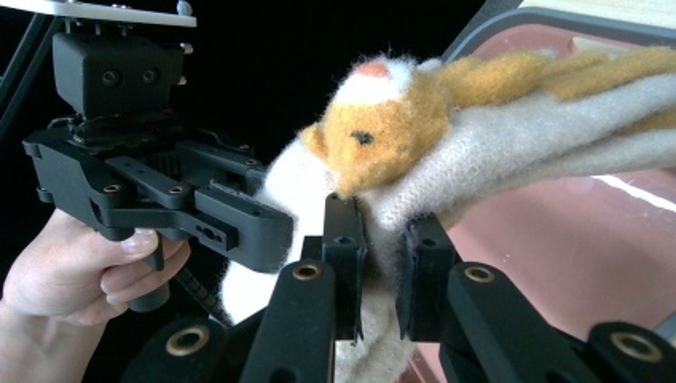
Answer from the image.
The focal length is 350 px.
So how far is the point at (x=638, y=157) from the point at (x=673, y=122)? Give it in cm. Digits only.
1.3
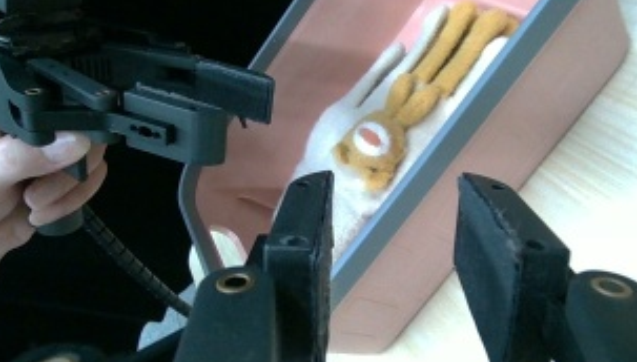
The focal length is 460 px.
So how far is the point at (x=232, y=70) from the point at (x=213, y=302)? Give it in cm. Digits only.
17.5
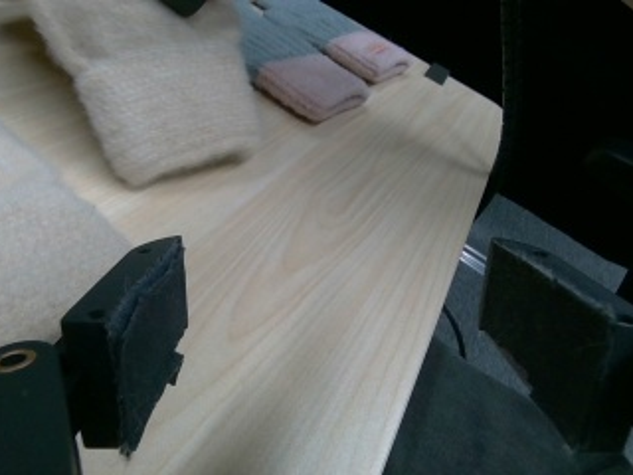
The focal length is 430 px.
So how far is the point at (x=266, y=238) from the point at (x=309, y=297)? Give it in cm. Digits only.
3.5
